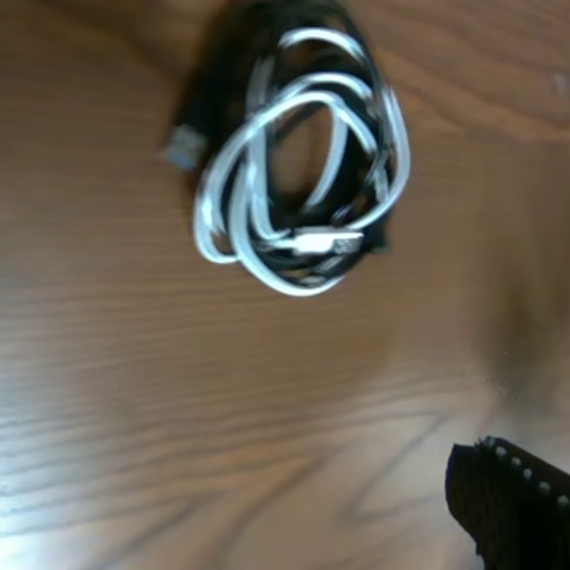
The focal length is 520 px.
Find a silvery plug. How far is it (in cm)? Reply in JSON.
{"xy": [184, 149], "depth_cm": 19.6}
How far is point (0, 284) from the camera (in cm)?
17.1
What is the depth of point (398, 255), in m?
0.284
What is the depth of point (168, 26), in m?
0.187
